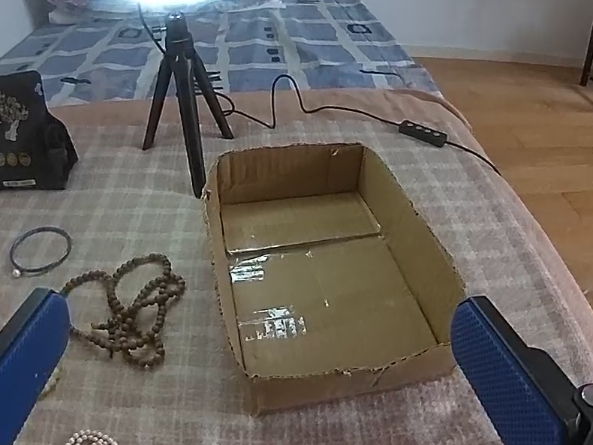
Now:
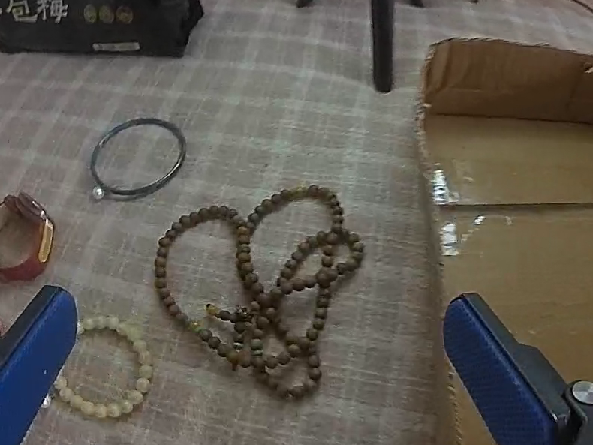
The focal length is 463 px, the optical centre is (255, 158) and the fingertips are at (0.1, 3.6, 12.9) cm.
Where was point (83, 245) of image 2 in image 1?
[9, 303]
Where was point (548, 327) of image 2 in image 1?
[319, 311]
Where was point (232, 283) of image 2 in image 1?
[105, 311]
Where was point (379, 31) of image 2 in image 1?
[193, 158]
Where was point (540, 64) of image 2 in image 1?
[297, 157]
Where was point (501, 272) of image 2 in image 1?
[279, 285]
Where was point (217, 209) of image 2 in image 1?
[93, 273]
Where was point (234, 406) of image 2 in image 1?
[113, 377]
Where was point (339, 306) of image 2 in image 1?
[172, 315]
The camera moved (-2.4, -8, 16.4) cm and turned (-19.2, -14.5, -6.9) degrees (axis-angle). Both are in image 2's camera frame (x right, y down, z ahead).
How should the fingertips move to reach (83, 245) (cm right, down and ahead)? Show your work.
Match in image 1: (9, 303)
Lens distortion: too large to triangulate
Estimated depth ≈ 27.4 cm
Right of the camera ≈ -10.8 cm
Down from the camera ≈ 5.5 cm
From the fingertips = (right, down, depth) − fingertips = (-10.8, 5.5, 27.4) − (0.1, 3.6, 12.9) = (-10.9, 1.9, 14.5) cm
Is that point where the fingertips would close? no
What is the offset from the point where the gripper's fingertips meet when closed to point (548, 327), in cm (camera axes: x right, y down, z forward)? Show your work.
Match in image 1: (319, 311)
Lens distortion: too large to triangulate
Estimated depth ≈ 20.3 cm
Right of the camera ≈ 15.9 cm
Down from the camera ≈ 9.2 cm
From the fingertips = (right, down, depth) − fingertips = (15.9, 9.2, 20.3) − (0.1, 3.6, 12.9) = (15.8, 5.6, 7.4) cm
Is that point where the fingertips would close? no
